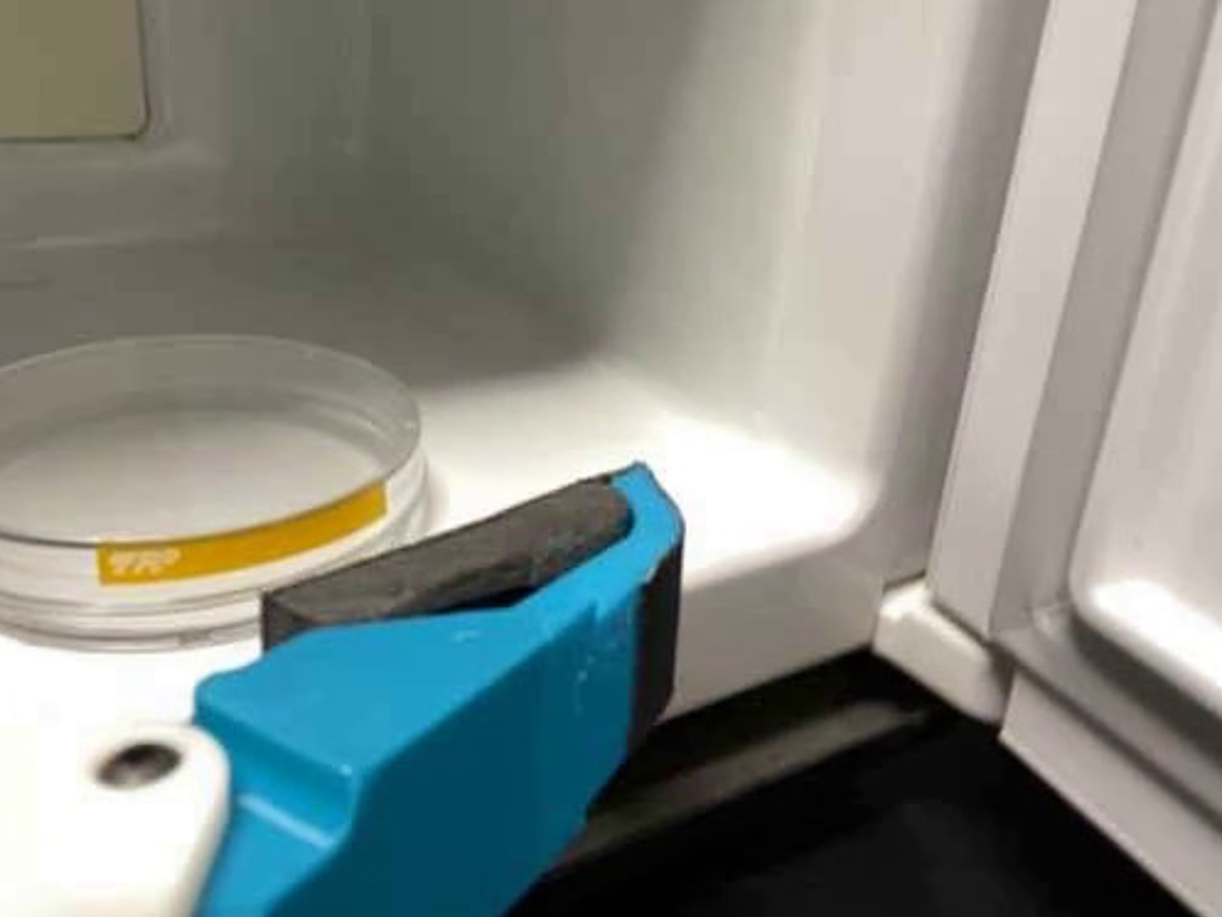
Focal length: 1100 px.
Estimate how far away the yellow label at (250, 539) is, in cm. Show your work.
Physical span ≈ 4.7 cm
Opposite edges: (100, 572), (383, 511)
Span in the image = √((383 - 100)² + (572 - 511)²) = 289 px
Distance = focal length × physical span / span in the image = 1100 × 4.7 / 289 = 17.9 cm
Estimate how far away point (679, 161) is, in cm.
26.6
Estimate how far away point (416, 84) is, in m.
0.388
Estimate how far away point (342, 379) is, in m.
0.246
